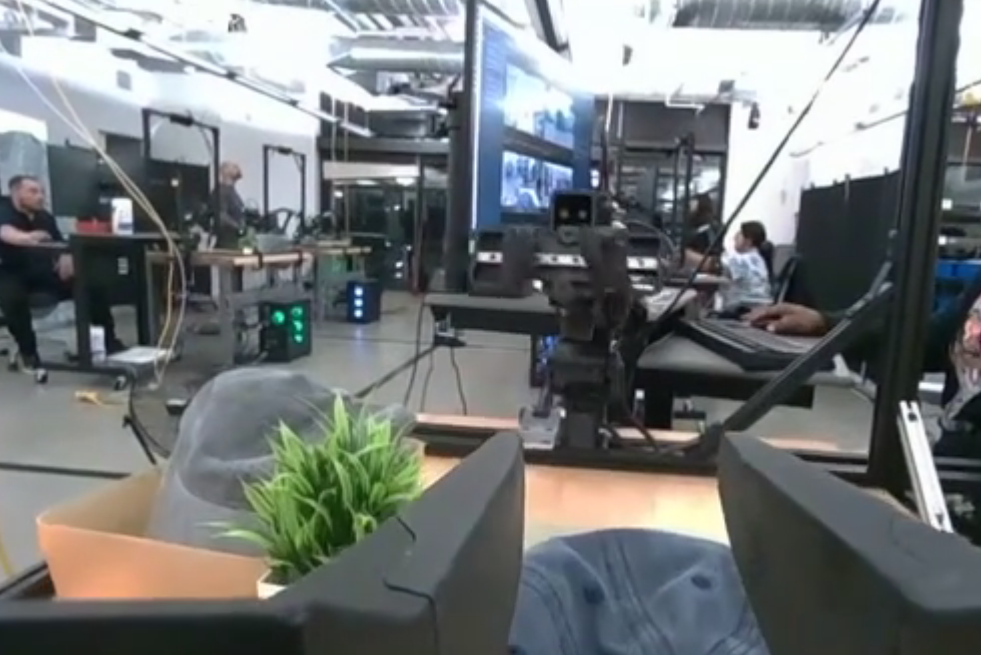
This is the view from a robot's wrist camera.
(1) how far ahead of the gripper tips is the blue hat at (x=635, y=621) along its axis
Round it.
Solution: 14 cm.
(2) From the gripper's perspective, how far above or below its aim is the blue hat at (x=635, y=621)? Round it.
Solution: 17 cm down.
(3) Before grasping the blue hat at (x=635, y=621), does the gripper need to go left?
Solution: No.
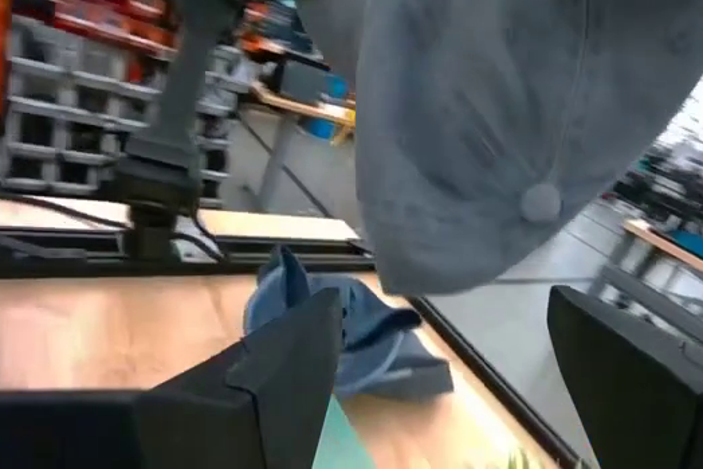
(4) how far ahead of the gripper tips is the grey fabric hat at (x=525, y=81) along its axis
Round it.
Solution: 8 cm.
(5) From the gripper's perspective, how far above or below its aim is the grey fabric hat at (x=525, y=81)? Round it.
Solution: 5 cm up.
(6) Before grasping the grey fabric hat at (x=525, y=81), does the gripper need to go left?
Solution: No.
